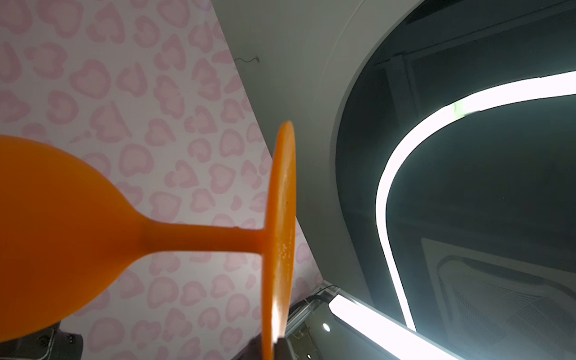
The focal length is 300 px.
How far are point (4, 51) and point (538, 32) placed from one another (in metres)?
2.103

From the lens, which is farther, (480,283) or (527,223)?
(480,283)

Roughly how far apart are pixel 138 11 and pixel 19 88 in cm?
26.3

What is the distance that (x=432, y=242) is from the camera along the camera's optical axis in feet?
7.272

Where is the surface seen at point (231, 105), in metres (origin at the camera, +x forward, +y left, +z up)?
(0.748, 0.146, 0.174)

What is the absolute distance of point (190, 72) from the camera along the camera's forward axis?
2.238 ft

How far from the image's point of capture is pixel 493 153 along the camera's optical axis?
185.0 cm

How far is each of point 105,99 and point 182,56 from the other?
0.619 feet

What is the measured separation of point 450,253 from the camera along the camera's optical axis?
84.03 inches

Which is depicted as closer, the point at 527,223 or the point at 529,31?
the point at 529,31

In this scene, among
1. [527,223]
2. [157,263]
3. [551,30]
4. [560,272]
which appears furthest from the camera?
[527,223]

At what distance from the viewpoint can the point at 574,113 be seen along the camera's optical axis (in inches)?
60.33

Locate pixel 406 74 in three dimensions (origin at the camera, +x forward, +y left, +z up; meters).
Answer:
(2.170, -0.808, 0.688)

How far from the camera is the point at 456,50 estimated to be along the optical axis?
6.179ft

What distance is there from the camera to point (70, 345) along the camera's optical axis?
0.269m

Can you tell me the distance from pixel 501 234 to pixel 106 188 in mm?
2291

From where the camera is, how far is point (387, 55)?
2199mm

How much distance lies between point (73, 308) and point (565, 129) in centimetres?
206.2

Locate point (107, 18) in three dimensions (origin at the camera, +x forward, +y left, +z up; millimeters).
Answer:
(579, 363, 302)

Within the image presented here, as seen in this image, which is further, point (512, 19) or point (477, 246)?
point (477, 246)

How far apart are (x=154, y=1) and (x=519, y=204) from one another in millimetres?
2070

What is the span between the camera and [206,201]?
730mm

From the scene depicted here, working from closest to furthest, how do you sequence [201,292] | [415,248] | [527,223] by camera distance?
[201,292] → [527,223] → [415,248]
